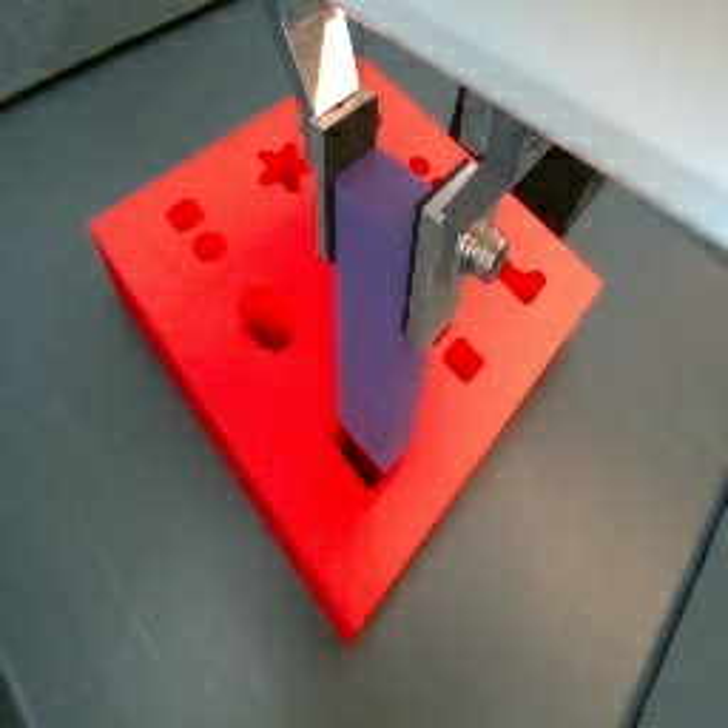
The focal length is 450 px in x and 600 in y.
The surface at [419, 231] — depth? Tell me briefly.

About 0.114 meters.

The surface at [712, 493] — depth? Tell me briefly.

About 0.288 meters.

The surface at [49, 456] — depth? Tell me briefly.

About 0.252 meters.

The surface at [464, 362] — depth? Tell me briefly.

About 0.260 meters.

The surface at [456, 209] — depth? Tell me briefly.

About 0.109 meters.

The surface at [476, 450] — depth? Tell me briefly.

About 0.228 meters.

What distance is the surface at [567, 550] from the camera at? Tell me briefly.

0.263 meters.

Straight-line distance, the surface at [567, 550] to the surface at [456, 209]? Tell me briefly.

0.215 meters

